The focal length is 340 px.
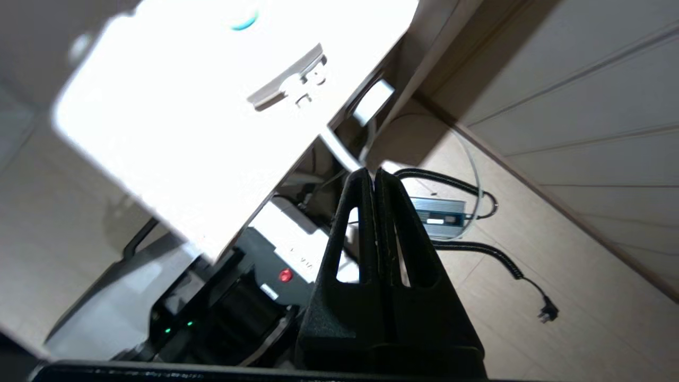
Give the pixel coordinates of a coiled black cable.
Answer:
[504,259]

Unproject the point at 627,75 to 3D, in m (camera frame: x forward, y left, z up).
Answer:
(0.451, -0.389, 0.159)

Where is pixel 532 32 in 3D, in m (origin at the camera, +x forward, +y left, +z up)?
(0.496, -0.285, 0.238)

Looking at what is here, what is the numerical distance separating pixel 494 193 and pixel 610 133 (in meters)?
0.440

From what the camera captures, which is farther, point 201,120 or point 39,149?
point 39,149

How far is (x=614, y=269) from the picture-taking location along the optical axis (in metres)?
1.018

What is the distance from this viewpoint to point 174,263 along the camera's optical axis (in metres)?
0.665

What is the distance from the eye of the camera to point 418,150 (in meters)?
1.008

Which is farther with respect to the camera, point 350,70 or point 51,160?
point 51,160

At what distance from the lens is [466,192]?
1.003 m

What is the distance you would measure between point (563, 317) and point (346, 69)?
1.160m

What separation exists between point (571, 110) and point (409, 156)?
46.2cm

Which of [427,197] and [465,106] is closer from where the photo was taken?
[465,106]

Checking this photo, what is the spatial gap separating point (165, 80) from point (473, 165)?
0.941 metres

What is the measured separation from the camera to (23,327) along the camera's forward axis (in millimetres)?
1026

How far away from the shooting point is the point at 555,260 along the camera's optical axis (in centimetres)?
101.5

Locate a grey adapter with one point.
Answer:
(438, 211)

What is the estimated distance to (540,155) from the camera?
81.5 centimetres

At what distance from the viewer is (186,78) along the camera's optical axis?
0.670 ft
